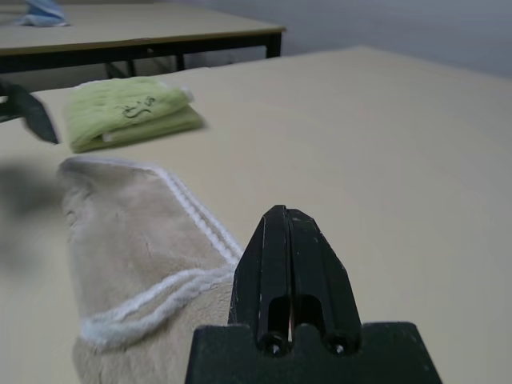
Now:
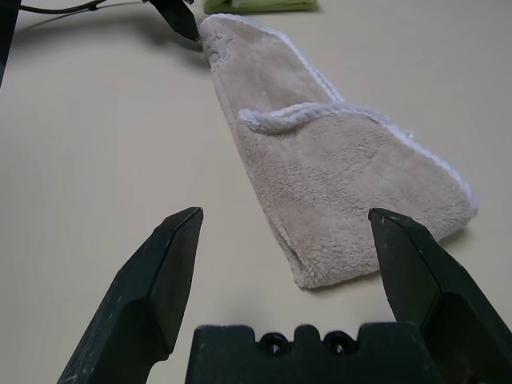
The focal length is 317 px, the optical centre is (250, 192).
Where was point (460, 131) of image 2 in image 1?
[373, 247]
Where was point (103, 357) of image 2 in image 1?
on the gripper
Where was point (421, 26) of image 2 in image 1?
[307, 123]
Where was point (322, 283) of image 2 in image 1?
out of view
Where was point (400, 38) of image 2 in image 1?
[290, 142]
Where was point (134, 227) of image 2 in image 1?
out of view
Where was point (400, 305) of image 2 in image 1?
on the gripper
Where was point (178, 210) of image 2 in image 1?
out of view
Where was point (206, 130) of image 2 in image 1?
[45, 347]
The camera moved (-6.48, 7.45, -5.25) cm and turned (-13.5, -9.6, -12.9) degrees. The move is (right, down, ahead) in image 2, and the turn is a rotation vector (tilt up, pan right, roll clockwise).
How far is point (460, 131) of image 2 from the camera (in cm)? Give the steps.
Same point in image 1: (373, 247)
Lens distortion: small
With the camera's turn undone = (373, 247) rotated by (13.5, 9.6, 12.9) degrees = (427, 207)
Parallax in y = 207 − 131 = 76 px
Pixels from centre = 207 − 192 = 15 px
Depth = (focal length × move down − pixels from centre × move ahead) ÷ parallax = (317 × 7.45 − 15 × (-5.25)) ÷ 76 = (2361.65 − (-78.75)) ÷ 76 = 2440.4 ÷ 76 = 32.1 cm
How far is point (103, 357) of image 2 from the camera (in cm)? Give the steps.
Same point in image 1: it moves with the camera, so can't triangulate
Estimated depth ≈ 6.3 cm
